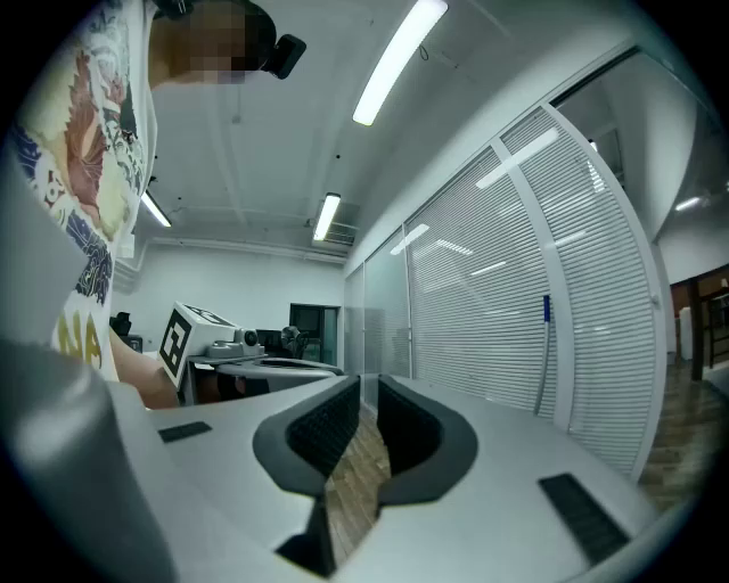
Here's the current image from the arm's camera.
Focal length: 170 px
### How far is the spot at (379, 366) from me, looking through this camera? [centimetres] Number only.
219.2

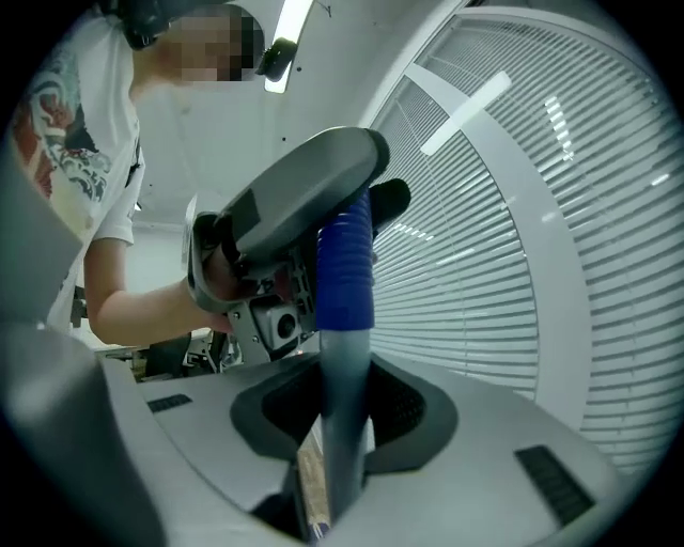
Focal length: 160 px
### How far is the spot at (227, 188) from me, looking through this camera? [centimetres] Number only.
261.4

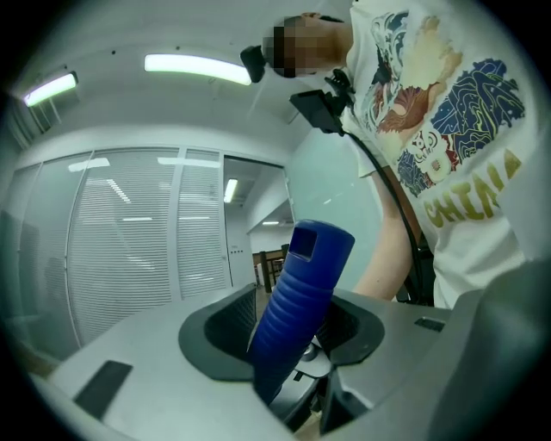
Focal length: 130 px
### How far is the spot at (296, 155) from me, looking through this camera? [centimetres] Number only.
168.1

